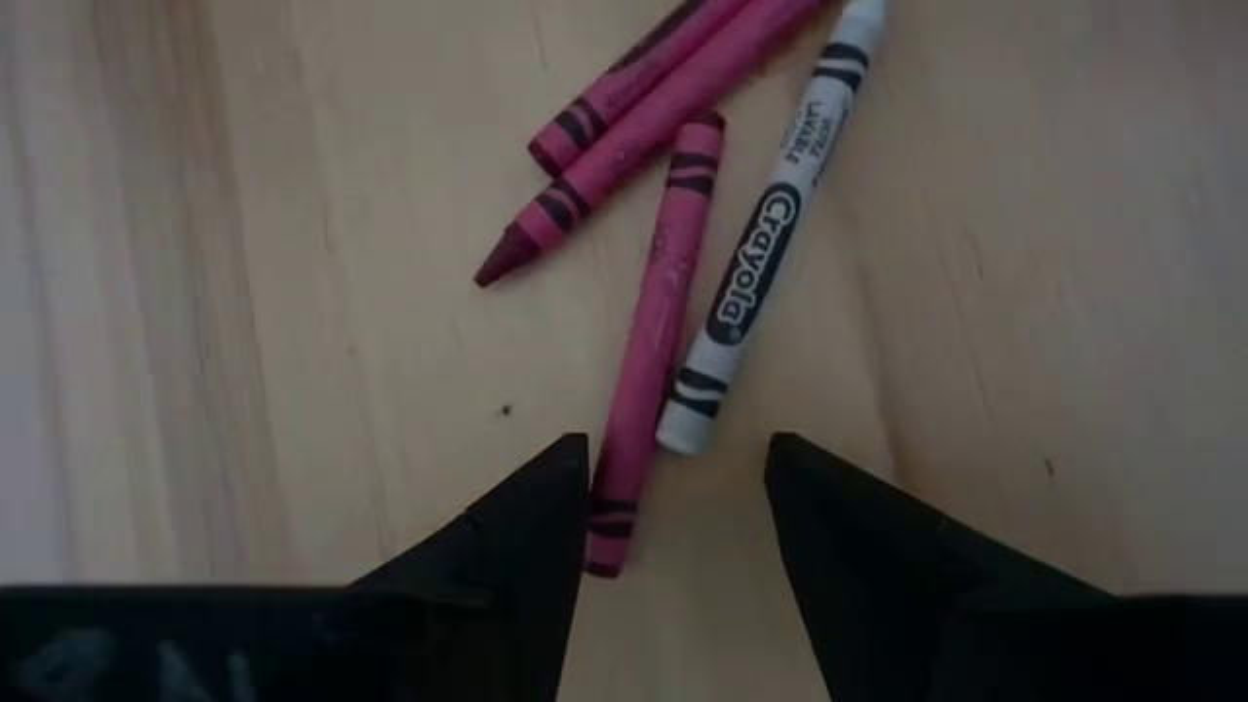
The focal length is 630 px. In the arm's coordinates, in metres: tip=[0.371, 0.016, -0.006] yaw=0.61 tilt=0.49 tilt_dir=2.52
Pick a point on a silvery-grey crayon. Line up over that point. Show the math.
Silvery-grey crayon: pixel (767, 238)
Where the gripper would land: (686, 467)
Error right in the image ~ 0.014 m
Error up in the image ~ 0.038 m
Image right, in the arm's axes = (cos(yaw), sin(yaw)) = (cos(0.61), sin(0.61)) = (0.820, 0.573)
Image up, in the arm's axes = (-sin(yaw), cos(yaw)) = (-0.573, 0.820)
Move = error right * image right + error up * image up = 0.014 * (0.820, 0.573) + 0.038 * (-0.573, 0.820) = (-0.010, 0.039) m
Target = tip + move = (0.371, 0.016) + (-0.010, 0.039) = (0.361, 0.055) m
Length of the move = sqrt((-0.010)**2 + 0.039**2) = 0.040 m
Lined up already (within 0.02 m)? 0.040 >= 0.02, so no
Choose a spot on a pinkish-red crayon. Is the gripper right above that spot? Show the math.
Pinkish-red crayon: pixel (648, 351)
Where the gripper would land: (686, 467)
Error right in the image ~ -0.005 m
Error up in the image ~ 0.019 m
Image right, in the arm's axes = (cos(yaw), sin(yaw)) = (cos(0.61), sin(0.61)) = (0.820, 0.573)
Image up, in the arm's axes = (-sin(yaw), cos(yaw)) = (-0.573, 0.820)
Move = error right * image right + error up * image up = -0.005 * (0.820, 0.573) + 0.019 * (-0.573, 0.820) = (-0.015, 0.013) m
Target = tip + move = (0.371, 0.016) + (-0.015, 0.013) = (0.356, 0.029) m
Length of the move = sqrt((-0.015)**2 + 0.013**2) = 0.01985 m
Lined up (within 0.02 m)? 0.01985 < 0.02, so yes
